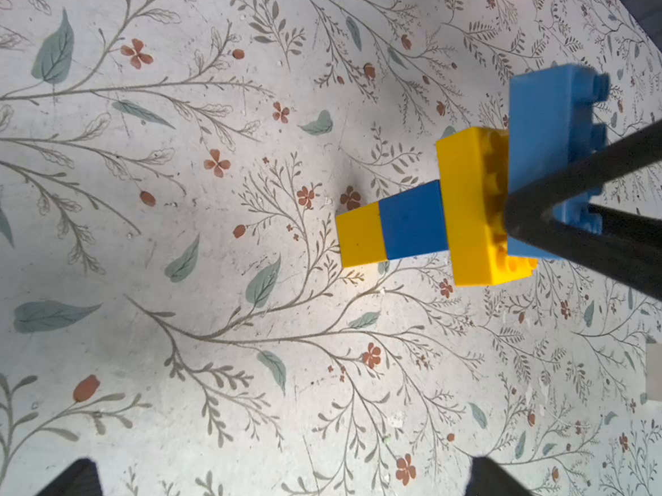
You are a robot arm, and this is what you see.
The sideways direction that takes the gripper away from the yellow brick at (472, 152) is left.
In camera directions, the yellow brick at (472, 152) must be moved to the blue toy block at (411, 211) by 0.008 m to the left, 0.016 m down and 0.041 m forward.
